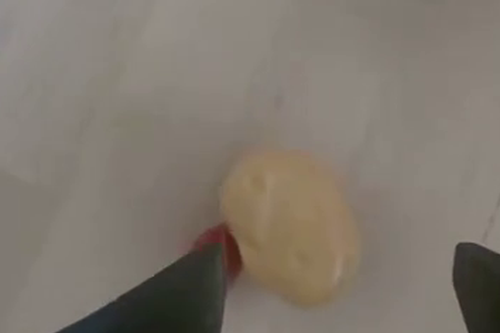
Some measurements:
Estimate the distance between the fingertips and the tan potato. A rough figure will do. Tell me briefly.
About 4 cm straight-line.
